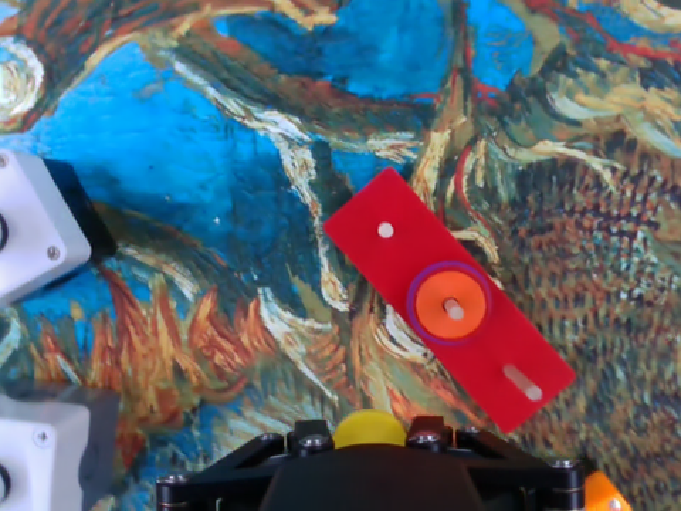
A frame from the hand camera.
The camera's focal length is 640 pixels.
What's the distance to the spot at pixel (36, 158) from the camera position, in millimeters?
roughly 388 millimeters
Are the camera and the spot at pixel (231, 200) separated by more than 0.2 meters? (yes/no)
yes
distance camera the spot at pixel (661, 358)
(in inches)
roughly 16.0 inches
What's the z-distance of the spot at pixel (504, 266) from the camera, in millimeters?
roughly 413 millimeters
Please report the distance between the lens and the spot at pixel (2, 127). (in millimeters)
roughly 438 millimeters
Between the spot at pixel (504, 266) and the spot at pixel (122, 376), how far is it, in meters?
roughly 0.265 meters
